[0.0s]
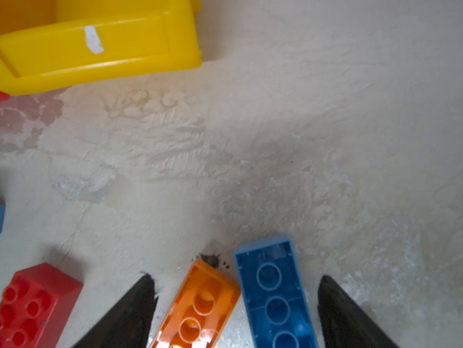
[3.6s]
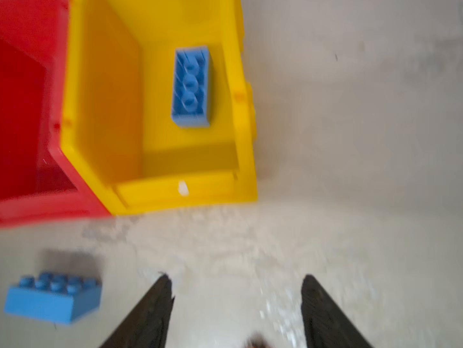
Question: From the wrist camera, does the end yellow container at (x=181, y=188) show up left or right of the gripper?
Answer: left

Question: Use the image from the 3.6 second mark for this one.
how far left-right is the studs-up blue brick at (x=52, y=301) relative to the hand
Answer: 6 inches to the left

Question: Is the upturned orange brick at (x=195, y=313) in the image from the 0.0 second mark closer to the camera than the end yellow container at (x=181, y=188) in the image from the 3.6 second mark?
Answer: yep

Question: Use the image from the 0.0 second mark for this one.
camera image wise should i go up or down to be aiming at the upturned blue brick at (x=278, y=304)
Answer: down

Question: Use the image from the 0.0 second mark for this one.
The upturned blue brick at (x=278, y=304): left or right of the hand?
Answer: right

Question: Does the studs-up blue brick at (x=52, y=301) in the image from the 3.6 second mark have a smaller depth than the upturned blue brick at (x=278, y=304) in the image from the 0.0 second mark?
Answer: nope

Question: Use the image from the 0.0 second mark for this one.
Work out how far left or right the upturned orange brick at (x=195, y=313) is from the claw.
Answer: 1 inch to the left

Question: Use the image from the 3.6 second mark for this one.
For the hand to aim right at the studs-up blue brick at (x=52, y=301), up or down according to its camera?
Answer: down

